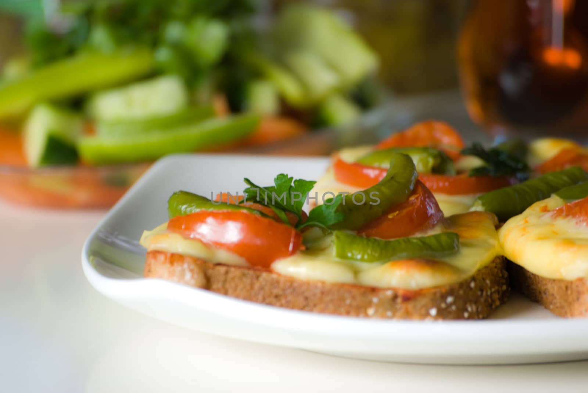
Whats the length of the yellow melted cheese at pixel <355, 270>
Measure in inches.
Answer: Roughly 4.0 in
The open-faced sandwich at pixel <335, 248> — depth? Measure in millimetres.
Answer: Roughly 318 mm
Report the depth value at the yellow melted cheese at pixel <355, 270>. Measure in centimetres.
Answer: Roughly 31.4 cm
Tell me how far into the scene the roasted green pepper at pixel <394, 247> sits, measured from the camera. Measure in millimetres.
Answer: Roughly 318 mm
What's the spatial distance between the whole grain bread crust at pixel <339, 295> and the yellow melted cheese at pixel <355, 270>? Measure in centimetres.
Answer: Roughly 0.9 cm
